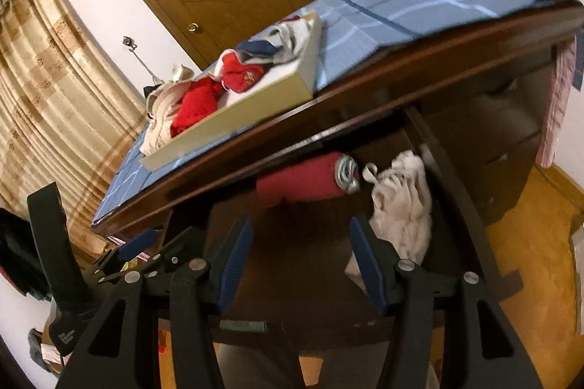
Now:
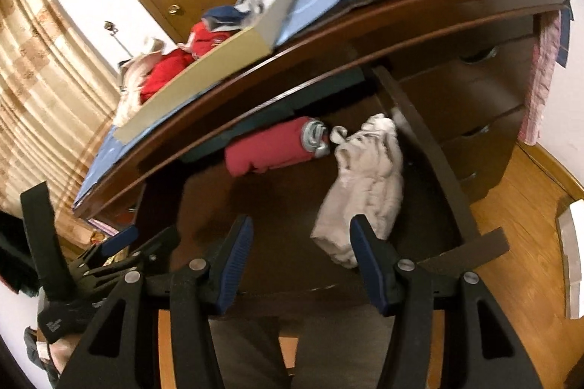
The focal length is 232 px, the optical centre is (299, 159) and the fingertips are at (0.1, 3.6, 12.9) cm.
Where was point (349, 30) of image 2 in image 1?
[388, 76]
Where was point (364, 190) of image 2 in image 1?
[398, 231]
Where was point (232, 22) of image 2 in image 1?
[264, 55]
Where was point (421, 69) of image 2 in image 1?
[447, 104]
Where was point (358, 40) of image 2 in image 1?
[394, 83]
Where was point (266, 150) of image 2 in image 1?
[298, 185]
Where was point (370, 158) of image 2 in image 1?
[404, 201]
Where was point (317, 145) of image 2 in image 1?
[349, 182]
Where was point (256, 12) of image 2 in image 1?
[289, 47]
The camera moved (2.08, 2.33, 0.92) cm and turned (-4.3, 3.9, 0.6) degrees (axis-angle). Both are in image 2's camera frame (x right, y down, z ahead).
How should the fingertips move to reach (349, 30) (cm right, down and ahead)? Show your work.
Match in image 1: (388, 76)
Lens distortion: too large to triangulate
Depth ≈ 17.5 cm
Right of the camera ≈ 4.3 cm
Down from the camera ≈ -11.2 cm
From the fingertips = (right, down, depth) - fingertips = (4.3, -11.2, 17.5) - (0.1, 3.6, 12.9) = (4.2, -14.8, 4.6) cm
Between the fingers? no
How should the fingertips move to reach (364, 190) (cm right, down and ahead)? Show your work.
Match in image 1: (398, 231)
Lens distortion: too large to triangulate
Depth ≈ 18.6 cm
Right of the camera ≈ 5.4 cm
Down from the camera ≈ 2.6 cm
From the fingertips = (right, down, depth) - fingertips = (5.4, 2.6, 18.6) - (0.1, 3.6, 12.9) = (5.3, -1.0, 5.7) cm
Between the fingers? no
